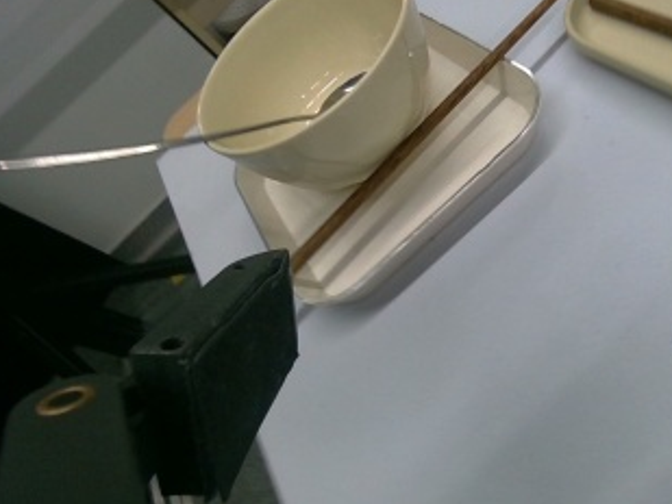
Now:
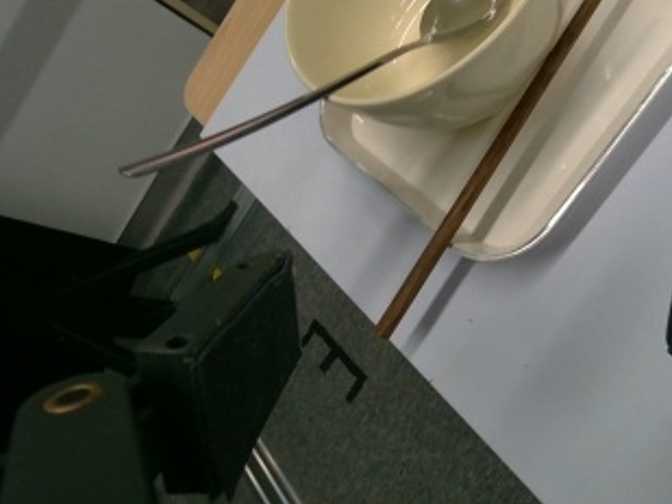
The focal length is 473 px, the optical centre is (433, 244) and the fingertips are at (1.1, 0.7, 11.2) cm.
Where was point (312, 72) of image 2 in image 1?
[208, 125]
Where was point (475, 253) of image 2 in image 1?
[313, 298]
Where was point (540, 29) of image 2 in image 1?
[387, 116]
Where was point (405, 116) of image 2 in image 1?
[272, 170]
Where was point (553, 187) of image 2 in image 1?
[386, 250]
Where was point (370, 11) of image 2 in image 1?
[276, 87]
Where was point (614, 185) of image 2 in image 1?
[437, 257]
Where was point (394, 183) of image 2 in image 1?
[276, 229]
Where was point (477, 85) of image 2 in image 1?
[323, 154]
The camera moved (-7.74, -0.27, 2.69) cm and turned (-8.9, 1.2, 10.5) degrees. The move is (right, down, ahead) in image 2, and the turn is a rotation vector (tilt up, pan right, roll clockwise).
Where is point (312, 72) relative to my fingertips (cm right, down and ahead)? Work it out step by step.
Match in image 1: (208, 125)
Lens distortion: small
Corrected for the turn = (208, 125) rotated by (8.9, -1.2, -10.5) degrees = (159, 89)
Shift in x = 159 − 312 = -153 px
Pixels from centre = 159 − 433 = -274 px
Depth = (focal length × move right − pixels from centre × move ahead) / shift = (473 × (-7.74) − (-274) × 2.69) / (-153) = (-3661.02 − (-737.06)) / (-153) = -2923.96 / (-153) = 19.1 cm
Right of the camera = (x − centre x) × depth / focal length = (312 − 433) × 19.1 / 473 = -4.9 cm
Down from the camera = (y − centre y) × depth / focal length = (72 − 244) × 19.1 / 473 = -6.9 cm
Offset = (right, down, depth) − fingertips = (-4.9, -6.9, 19.1) − (1.1, 0.7, 11.2) = (-6.0, -7.6, 7.9) cm
Would closing now pinch that exact spot? no
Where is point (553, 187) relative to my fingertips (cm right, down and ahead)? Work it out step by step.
Match in image 1: (386, 250)
Lens distortion: small
Corrected for the turn = (386, 250) rotated by (8.9, -1.2, -10.5) degrees = (371, 186)
Shift in x = 371 − 553 = -182 px
Pixels from centre = 371 − 433 = -62 px
Depth = (focal length × move right − pixels from centre × move ahead) / shift = (473 × (-7.74) − (-62) × 2.69) / (-182) = (-3661.02 − (-166.78)) / (-182) = -3494.24 / (-182) = 19.2 cm
Right of the camera = (x − centre x) × depth / focal length = (553 − 433) × 19.2 / 473 = 4.9 cm
Down from the camera = (y − centre y) × depth / focal length = (187 − 244) × 19.2 / 473 = -2.3 cm
Offset = (right, down, depth) − fingertips = (4.9, -2.3, 19.2) − (1.1, 0.7, 11.2) = (3.8, -3.0, 8.0) cm
Would closing now pinch that exact spot? no
